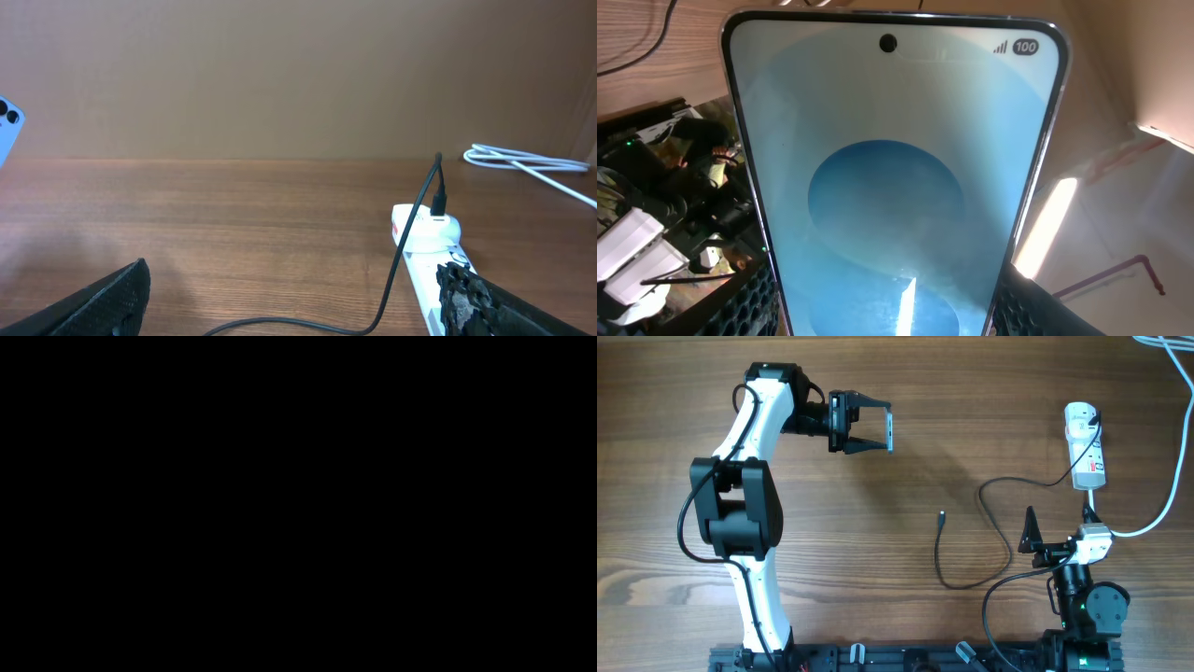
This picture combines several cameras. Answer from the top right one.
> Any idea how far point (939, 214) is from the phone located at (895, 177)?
0.6 inches
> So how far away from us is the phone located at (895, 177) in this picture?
3.0 inches
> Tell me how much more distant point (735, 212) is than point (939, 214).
14.3 inches
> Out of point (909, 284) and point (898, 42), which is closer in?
point (898, 42)
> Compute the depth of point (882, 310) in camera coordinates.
3.8 inches
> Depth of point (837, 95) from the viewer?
2.6 inches
